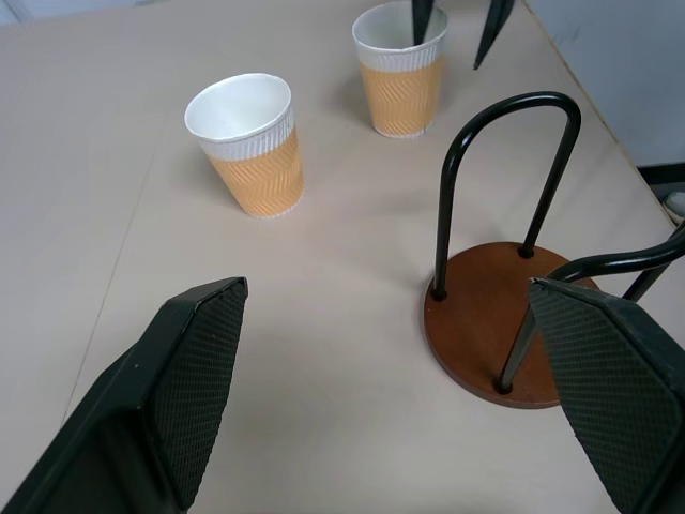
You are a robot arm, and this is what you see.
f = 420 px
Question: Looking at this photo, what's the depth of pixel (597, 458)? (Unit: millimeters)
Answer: 76

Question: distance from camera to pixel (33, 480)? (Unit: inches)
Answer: 2.0

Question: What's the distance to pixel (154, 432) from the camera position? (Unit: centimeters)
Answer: 6.1

